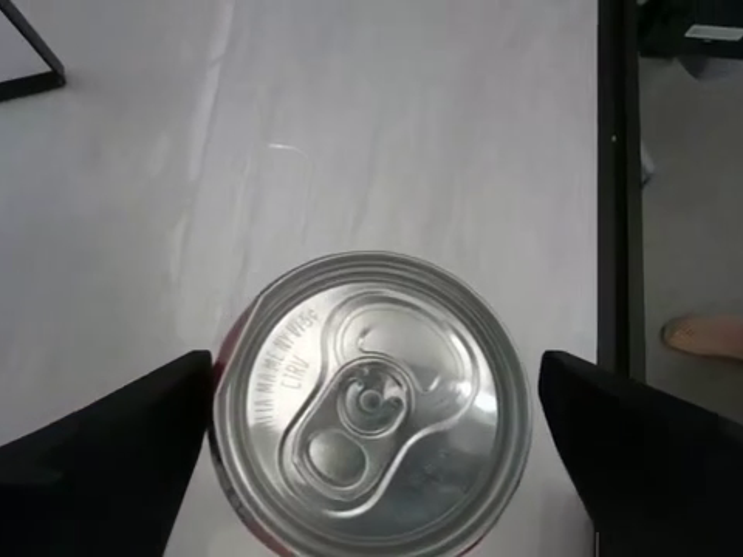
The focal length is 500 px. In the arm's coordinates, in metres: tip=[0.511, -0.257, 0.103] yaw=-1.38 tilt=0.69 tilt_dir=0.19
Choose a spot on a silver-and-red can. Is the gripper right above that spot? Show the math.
Silver-and-red can: pixel (372, 430)
Where the gripper would land: (372, 370)
Gap right in the image ≈ -0.001 m
Gap up in the image ≈ -0.013 m
Image right, in the arm's axes = (cos(yaw), sin(yaw)) = (cos(-1.38), sin(-1.38)) = (0.190, -0.982)
Image up, in the arm's axes = (-sin(yaw), cos(yaw)) = (0.982, 0.190)
Move = gap right × image right + gap up × image up = -0.001 × (0.190, -0.982) + (-0.013) × (0.982, 0.190) = (-0.013, -0.001) m
New position = tip + move = (0.511, -0.257) + (-0.013, -0.001) = (0.498, -0.258) m
Length of the move = √((-0.013)² + (-0.001)²) = 0.013 m
Lined up (within 0.02 m)? 0.013 < 0.02, so yes
